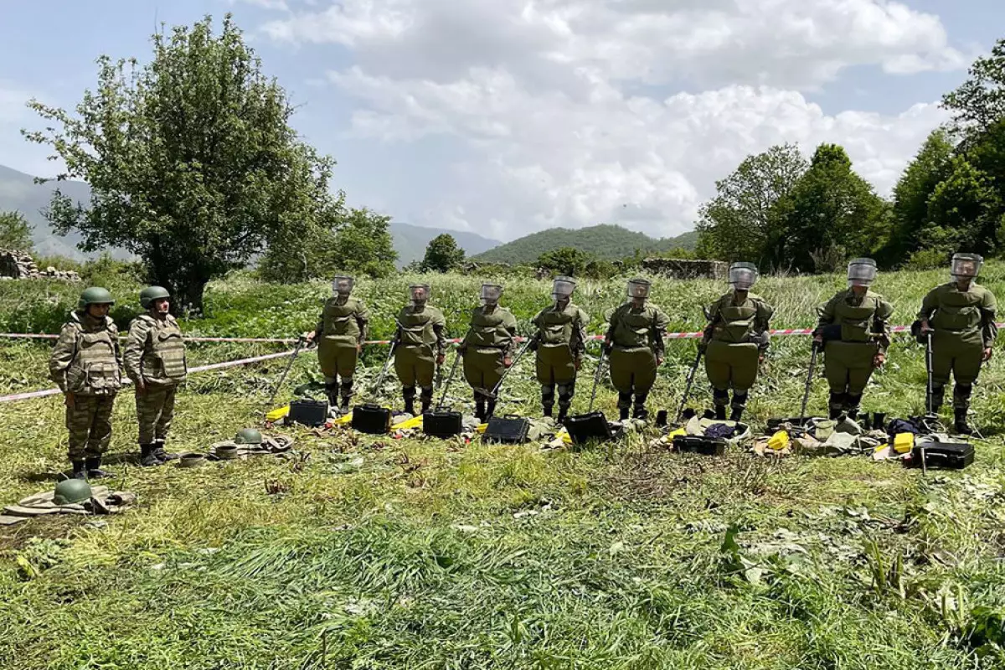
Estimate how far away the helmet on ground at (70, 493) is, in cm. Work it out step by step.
Edge pixels: (53, 493), (91, 489)
Real size ≈ 29.9 cm
Size in the image = sqrt((91 - 53)^2 + (493 - 489)^2) = 38 px
Focal length ≈ 720 px
Depth = focal length * real size / size in the image = 720 * 29.9 / 38 = 566.5 cm
